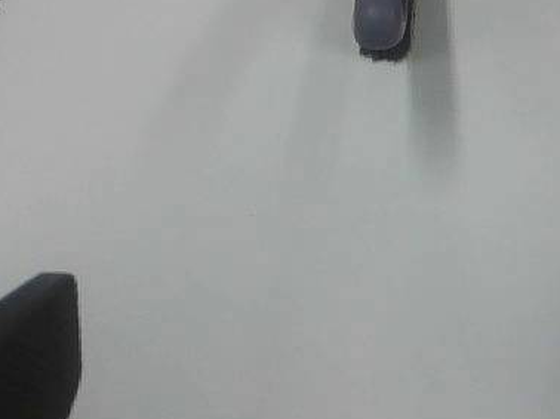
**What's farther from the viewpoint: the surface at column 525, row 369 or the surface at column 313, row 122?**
the surface at column 313, row 122

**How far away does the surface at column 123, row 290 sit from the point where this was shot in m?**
approximately 0.427 meters

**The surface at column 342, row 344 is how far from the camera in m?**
approximately 0.399 meters

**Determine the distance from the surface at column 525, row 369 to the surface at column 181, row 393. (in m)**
approximately 0.175 meters

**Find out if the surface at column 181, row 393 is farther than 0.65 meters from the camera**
no

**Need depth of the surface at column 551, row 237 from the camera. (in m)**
approximately 0.432 meters

